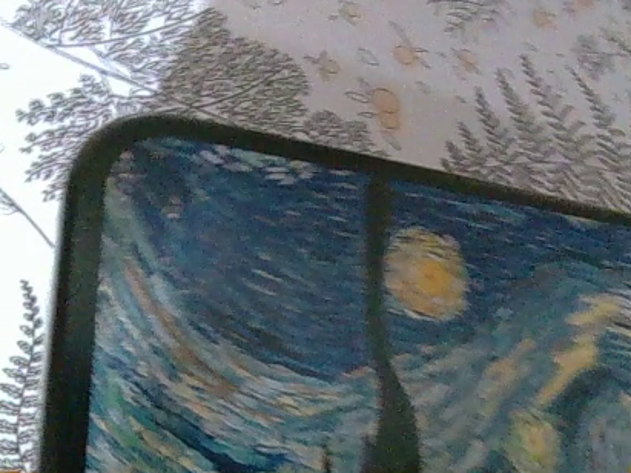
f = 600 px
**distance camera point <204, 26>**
20.1 centimeters

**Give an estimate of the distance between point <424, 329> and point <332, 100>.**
12.9 centimeters

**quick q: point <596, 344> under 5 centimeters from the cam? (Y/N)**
N

